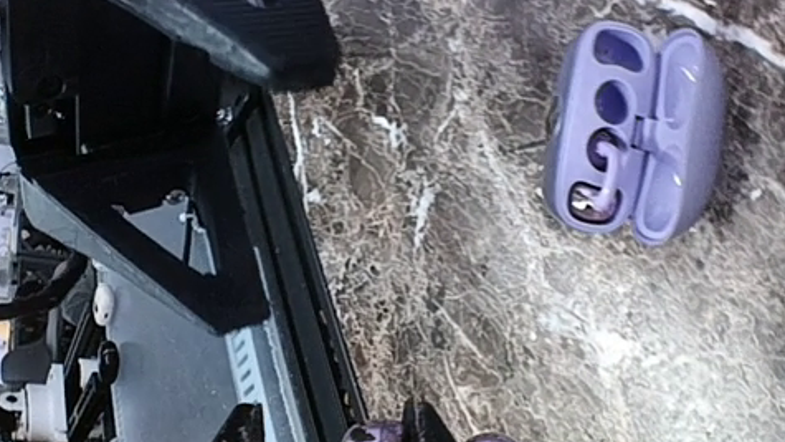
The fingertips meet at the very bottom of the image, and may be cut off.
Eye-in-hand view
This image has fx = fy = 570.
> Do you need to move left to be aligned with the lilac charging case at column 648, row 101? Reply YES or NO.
NO.
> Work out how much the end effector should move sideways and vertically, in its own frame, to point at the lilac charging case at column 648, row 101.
Move 9.4 cm to the right and 3.3 cm up.
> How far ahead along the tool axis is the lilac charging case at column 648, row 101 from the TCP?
7.9 cm from the fingertips.
